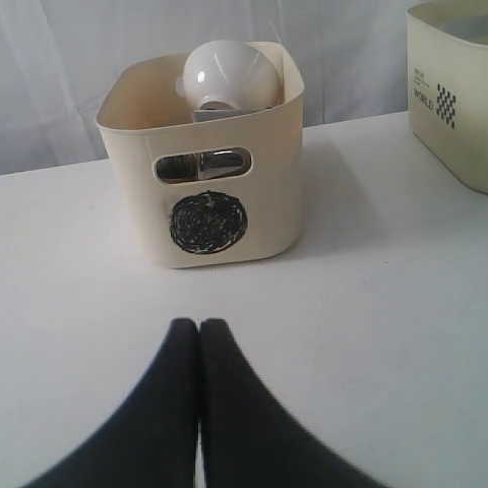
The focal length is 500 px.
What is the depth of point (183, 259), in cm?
45.2
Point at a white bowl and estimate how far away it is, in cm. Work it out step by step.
Position in the image: (228, 73)
Opposite edges: (183, 75), (278, 75)
Size in the image = 278 - 183 = 95 px
Actual size ≈ 10.2 cm
Distance = focal length · actual size / size in the image = 500 · 10.2 / 95 = 53.7 cm
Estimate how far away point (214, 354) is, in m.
0.10
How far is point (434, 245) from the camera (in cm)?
43.3
